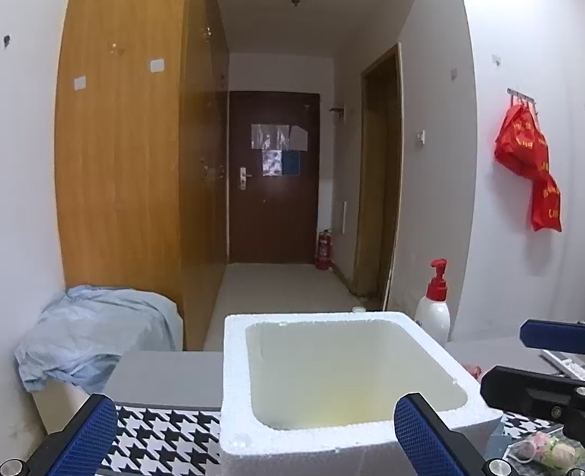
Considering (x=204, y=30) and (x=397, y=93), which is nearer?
(x=204, y=30)

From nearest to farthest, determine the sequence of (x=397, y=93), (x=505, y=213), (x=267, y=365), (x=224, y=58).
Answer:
(x=267, y=365)
(x=505, y=213)
(x=397, y=93)
(x=224, y=58)

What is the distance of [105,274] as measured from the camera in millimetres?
1328

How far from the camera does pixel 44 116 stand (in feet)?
3.537

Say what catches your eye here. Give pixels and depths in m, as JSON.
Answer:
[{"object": "houndstooth cloth", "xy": [165, 442], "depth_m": 0.311}]

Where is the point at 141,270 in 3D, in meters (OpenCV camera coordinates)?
(-0.652, 0.125, 1.345)

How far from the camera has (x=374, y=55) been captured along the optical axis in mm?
2430

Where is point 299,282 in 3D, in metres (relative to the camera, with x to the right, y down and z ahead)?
(0.075, 0.439, 3.336)

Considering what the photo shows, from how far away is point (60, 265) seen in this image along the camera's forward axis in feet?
4.154

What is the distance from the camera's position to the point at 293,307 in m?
2.705

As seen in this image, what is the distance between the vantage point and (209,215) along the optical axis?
2.318 metres

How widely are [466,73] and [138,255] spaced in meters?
1.719

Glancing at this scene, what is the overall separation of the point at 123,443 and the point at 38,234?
1182mm

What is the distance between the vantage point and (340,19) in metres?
2.590

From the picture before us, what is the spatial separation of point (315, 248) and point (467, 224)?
2685mm

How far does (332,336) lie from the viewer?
0.993 ft

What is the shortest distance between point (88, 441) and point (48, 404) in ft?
4.054
